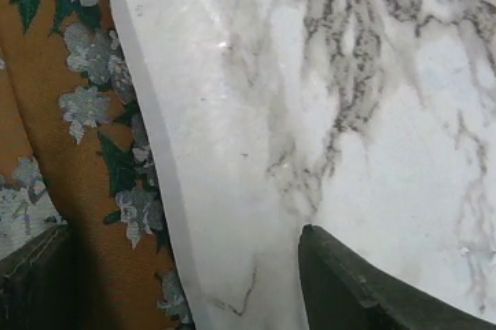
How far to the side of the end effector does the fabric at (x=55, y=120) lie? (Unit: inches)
1.3 in left
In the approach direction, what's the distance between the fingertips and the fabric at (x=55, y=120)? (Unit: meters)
Roughly 0.020 m
